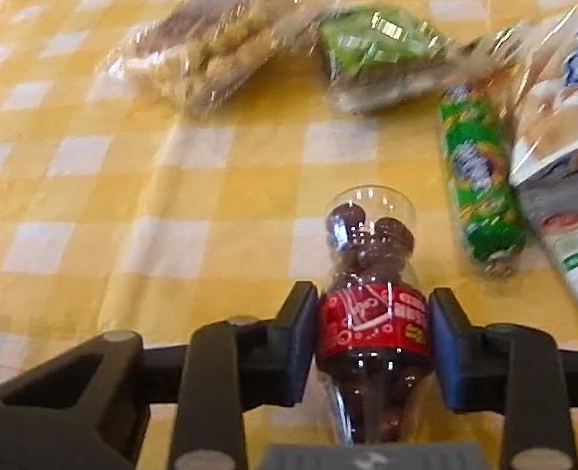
Operator: Not the pixel distance, the real one: how far is the spot at pixel (118,246) from the spot at pixel (422,131)? (in metres) Round it. Leave out the unit.
Robot: 0.13
Operator: Can you tell if the spot at pixel (380,260) is closer to the camera than the spot at pixel (83,283)? Yes or no?
Robot: yes
Operator: What distance is the spot at pixel (422,131) from the camera at? (in metres) Round it. Leave out the unit.
Robot: 0.23
